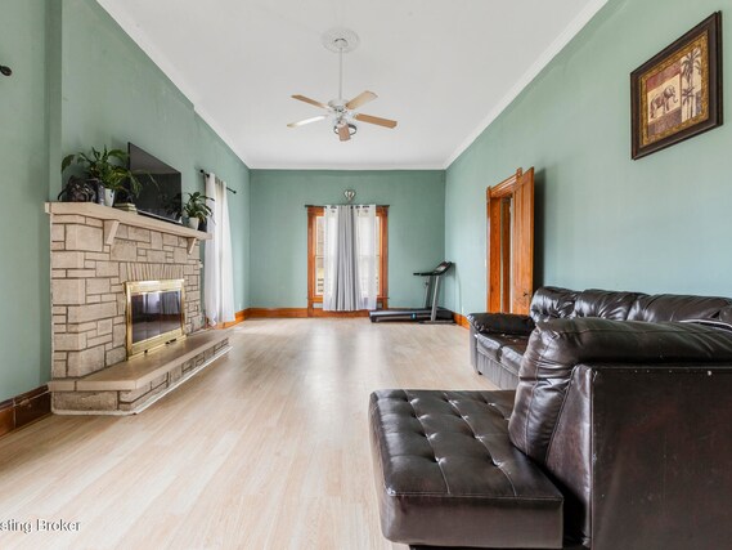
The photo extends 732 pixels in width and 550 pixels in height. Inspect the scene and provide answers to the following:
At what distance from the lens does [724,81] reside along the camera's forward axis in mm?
2017

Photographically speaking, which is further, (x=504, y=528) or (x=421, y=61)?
(x=421, y=61)

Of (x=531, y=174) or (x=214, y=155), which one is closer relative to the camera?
(x=531, y=174)

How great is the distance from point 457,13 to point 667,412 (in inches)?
126

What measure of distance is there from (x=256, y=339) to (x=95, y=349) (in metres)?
2.66

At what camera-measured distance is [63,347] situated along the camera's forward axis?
2.47m

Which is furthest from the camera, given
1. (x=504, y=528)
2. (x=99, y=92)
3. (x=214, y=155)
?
(x=214, y=155)

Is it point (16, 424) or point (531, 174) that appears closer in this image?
point (16, 424)

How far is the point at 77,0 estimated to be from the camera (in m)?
2.60

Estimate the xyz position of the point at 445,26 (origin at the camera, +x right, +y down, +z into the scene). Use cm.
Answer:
(66, -209, 324)

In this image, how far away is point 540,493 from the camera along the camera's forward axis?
3.17ft

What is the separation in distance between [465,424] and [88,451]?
1.96m

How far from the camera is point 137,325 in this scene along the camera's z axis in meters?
3.12

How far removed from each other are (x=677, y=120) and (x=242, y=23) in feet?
10.4

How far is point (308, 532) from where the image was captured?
1.41 meters

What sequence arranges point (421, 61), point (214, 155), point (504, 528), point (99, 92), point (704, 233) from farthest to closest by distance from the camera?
point (214, 155) → point (421, 61) → point (99, 92) → point (704, 233) → point (504, 528)

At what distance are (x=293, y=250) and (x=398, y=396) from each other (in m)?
6.25

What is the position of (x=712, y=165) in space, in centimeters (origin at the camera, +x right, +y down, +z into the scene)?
(183, -58, 211)

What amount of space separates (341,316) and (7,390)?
580 centimetres

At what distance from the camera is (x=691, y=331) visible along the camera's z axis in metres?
1.06

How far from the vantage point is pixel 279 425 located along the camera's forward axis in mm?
2348

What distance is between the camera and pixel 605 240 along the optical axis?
299 centimetres

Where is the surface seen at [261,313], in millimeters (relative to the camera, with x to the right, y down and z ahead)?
(-2126, 783, 7630)
